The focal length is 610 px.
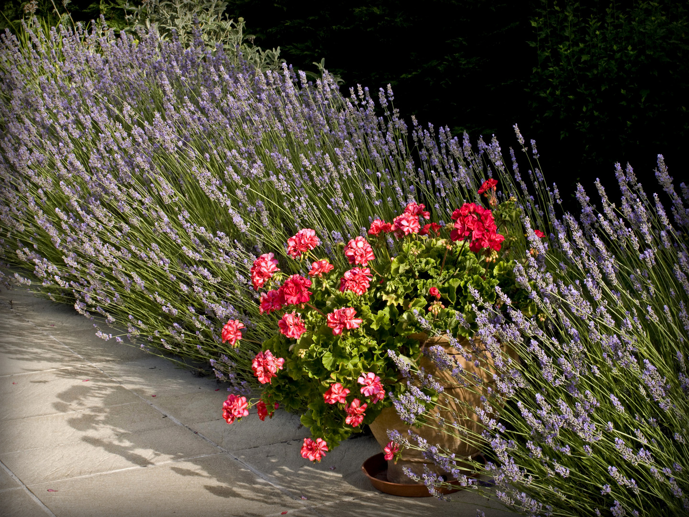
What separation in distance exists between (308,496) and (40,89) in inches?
171

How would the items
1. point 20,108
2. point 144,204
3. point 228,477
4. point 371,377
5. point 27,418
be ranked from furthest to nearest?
point 20,108 → point 144,204 → point 27,418 → point 228,477 → point 371,377

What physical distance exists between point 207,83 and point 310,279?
110 inches

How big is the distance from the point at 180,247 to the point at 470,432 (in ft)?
7.20

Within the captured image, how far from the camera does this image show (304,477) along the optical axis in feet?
8.03

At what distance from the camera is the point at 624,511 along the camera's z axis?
5.23ft

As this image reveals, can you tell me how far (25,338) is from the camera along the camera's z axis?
3822 mm

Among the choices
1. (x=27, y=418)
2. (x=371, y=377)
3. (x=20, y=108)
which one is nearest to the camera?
(x=371, y=377)

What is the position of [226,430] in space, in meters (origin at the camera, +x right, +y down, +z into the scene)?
(-0.55, 0.81, 2.85)

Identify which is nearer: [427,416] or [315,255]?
[427,416]

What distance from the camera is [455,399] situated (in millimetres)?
1907

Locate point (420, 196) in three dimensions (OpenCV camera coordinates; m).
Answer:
(0.49, -0.40, 3.91)

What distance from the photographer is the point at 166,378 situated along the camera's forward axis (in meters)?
3.41

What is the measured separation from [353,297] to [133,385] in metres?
1.66

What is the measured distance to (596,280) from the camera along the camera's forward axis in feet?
6.40

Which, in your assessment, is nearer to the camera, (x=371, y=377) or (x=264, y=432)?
(x=371, y=377)

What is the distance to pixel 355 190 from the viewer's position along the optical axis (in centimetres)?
352

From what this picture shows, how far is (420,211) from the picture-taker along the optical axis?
2.56 meters

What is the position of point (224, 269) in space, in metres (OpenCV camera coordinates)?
(-0.63, 0.06, 3.19)

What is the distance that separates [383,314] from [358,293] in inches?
4.5

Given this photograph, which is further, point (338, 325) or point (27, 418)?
point (27, 418)

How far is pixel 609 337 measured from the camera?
170 cm

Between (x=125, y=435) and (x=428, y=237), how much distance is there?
164 cm
